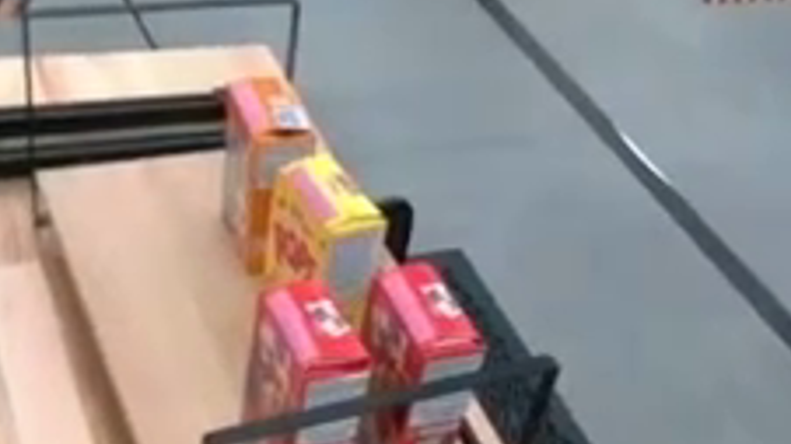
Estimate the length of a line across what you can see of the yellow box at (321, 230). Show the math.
Actual size ≈ 8.2 cm
Edge pixels: (272, 210), (385, 257)
Apparent size = √((385 - 272)² + (257 - 210)²) = 122 px
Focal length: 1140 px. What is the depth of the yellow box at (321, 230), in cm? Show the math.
Depth = focal length × actual size / apparent size = 1140 × 8.2 / 122 = 76.6 cm
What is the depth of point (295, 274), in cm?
74.9
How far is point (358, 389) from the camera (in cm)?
63.1
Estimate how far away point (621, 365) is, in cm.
218.6
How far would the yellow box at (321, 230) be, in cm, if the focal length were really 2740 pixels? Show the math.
Depth = focal length × actual size / apparent size = 2740 × 8.2 / 122 = 184.2 cm
